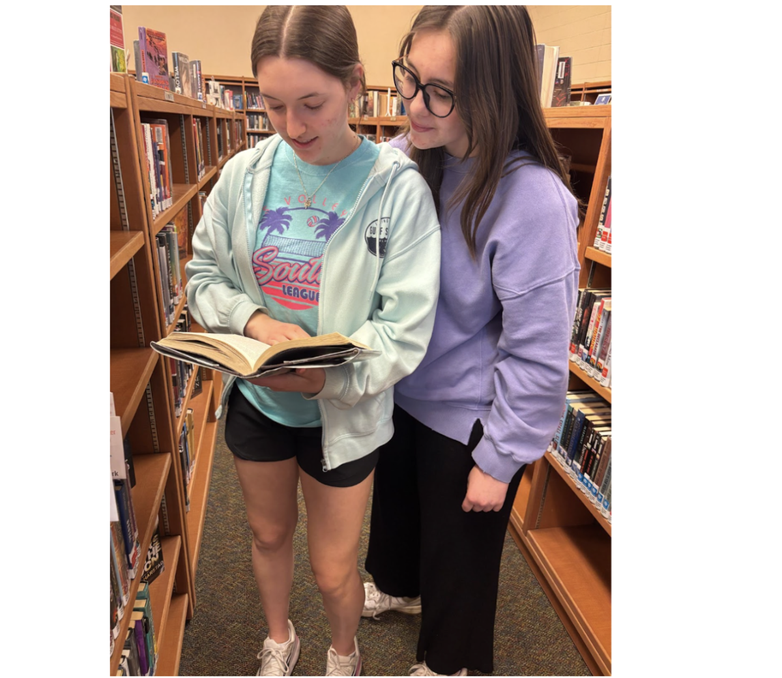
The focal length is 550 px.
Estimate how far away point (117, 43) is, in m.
1.288
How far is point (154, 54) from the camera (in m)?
2.203
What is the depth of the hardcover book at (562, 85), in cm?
220.7
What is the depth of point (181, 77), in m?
3.221
